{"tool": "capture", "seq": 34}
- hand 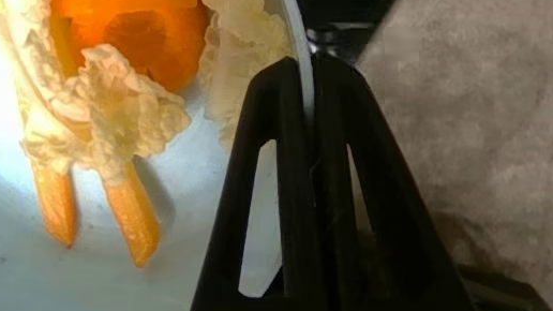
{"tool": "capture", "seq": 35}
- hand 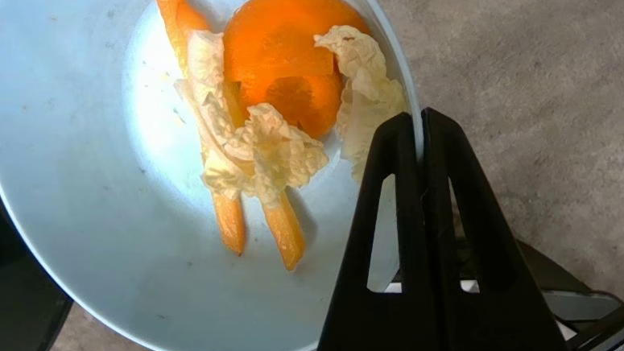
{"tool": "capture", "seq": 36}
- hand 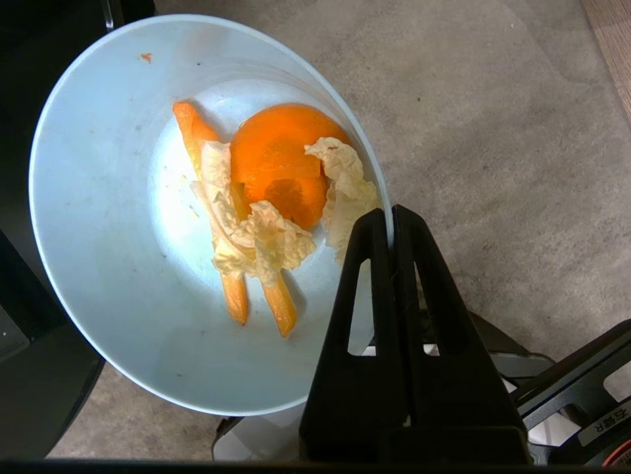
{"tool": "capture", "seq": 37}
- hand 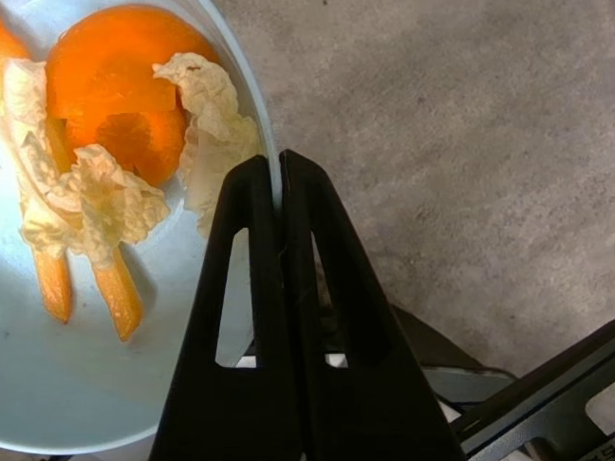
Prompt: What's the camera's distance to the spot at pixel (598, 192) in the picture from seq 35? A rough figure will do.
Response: roughly 70 cm

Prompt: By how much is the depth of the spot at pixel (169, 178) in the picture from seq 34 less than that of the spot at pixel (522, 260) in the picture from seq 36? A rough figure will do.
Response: 54 cm

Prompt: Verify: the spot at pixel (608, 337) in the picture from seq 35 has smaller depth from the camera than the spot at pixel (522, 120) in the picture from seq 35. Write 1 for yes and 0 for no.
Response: 1

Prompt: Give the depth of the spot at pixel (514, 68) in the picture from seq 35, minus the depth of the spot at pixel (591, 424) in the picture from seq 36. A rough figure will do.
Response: 46 cm

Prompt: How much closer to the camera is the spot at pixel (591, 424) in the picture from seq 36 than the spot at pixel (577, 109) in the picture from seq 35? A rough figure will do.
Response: 46 cm

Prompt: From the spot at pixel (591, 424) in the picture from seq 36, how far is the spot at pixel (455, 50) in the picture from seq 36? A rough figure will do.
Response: roughly 59 cm

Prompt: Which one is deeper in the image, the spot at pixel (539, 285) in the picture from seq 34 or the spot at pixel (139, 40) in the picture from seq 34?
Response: the spot at pixel (539, 285) in the picture from seq 34

